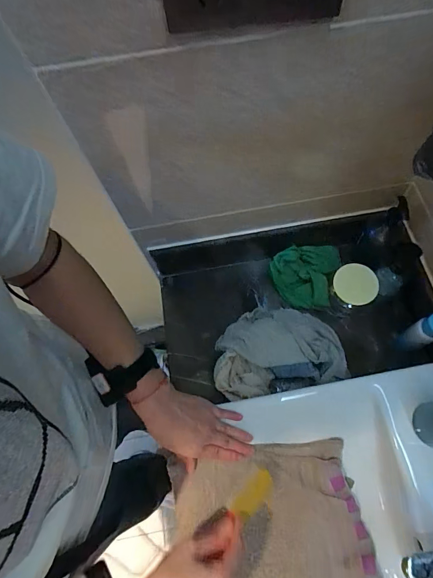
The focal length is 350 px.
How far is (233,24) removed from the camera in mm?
351

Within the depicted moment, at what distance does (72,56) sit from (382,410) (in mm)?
614

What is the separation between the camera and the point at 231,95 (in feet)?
1.411

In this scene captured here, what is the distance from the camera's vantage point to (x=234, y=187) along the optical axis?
23.49 inches

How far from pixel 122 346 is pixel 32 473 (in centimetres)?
18.7

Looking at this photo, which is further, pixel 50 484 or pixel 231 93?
pixel 231 93

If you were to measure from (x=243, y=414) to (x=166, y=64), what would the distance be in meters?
0.481

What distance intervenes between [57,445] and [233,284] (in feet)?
1.711

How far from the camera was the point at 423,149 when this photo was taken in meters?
0.357

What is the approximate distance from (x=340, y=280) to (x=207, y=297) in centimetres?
28.2

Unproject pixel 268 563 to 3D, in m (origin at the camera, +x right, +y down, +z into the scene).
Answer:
(0.078, 0.397, 0.514)

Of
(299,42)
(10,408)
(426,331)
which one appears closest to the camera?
(10,408)

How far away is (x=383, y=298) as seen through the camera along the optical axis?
70.7 cm

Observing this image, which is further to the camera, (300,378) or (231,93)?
(300,378)

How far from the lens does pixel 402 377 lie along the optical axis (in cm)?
54.0

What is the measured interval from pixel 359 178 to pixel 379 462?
482 mm

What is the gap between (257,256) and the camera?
0.795m

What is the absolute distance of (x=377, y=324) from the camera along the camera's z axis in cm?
73.5

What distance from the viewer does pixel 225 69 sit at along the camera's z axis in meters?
0.400

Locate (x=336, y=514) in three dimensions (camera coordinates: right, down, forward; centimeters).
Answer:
(19.0, 35.3, 54.6)

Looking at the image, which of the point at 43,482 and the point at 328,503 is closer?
the point at 43,482

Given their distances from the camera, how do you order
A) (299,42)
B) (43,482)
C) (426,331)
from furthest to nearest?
1. (426,331)
2. (299,42)
3. (43,482)

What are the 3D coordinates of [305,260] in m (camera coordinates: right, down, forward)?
(0.201, -0.064, 0.777)
